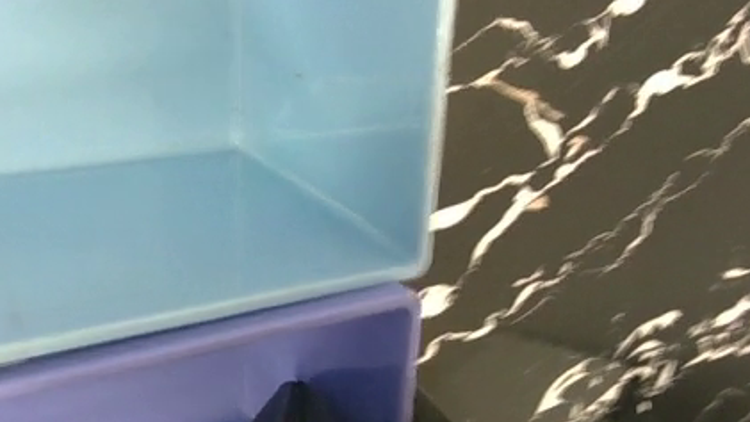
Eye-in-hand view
Give the distance from the end effector fingertips to the blue bin at pixel [97, 107]. Use a full sentence.
Answer: Distance from the claw tips to the blue bin at pixel [97, 107] is estimated at 8.0 centimetres.
